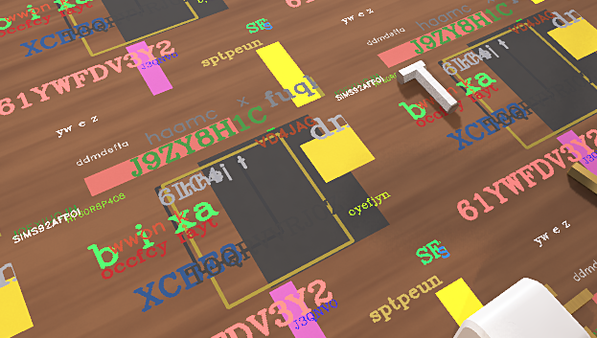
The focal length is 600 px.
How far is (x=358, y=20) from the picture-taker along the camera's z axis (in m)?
0.356

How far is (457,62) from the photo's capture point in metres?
0.337

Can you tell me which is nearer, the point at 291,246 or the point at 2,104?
the point at 291,246

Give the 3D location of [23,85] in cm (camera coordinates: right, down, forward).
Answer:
(-14.4, -4.4, 32.7)

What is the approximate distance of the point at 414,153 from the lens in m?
0.301

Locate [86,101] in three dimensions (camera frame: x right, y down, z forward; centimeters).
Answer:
(-11.0, -3.5, 32.1)

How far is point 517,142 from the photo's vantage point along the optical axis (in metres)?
0.305

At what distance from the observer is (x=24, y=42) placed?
0.345 metres

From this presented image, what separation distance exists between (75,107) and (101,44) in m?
0.046

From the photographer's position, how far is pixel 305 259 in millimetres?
269

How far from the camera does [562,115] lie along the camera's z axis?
315mm

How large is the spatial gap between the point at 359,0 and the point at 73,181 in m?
0.195

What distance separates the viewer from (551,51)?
342mm

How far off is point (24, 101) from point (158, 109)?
0.069 m

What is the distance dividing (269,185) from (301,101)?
55 mm
